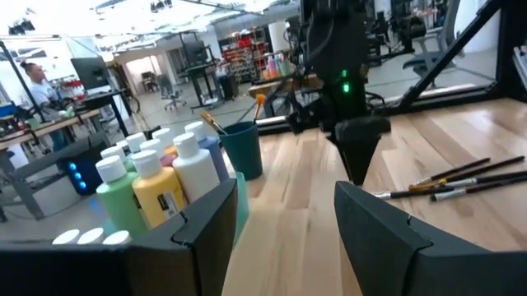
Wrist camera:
max dimension of the cup at x=240, y=142 (centimetres):
11.4
width of the cup at x=240, y=142 in scene (centimetres):
5.7
viewer distance to the cup at x=240, y=142 (centimetres):
47.5
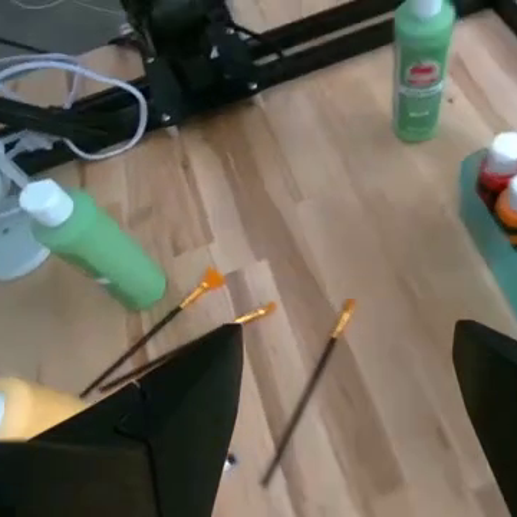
width of the green bottle at x=75, y=229 in scene (centimetres):
4.4
viewer distance to the green bottle at x=75, y=229 (centimetres):
33.2
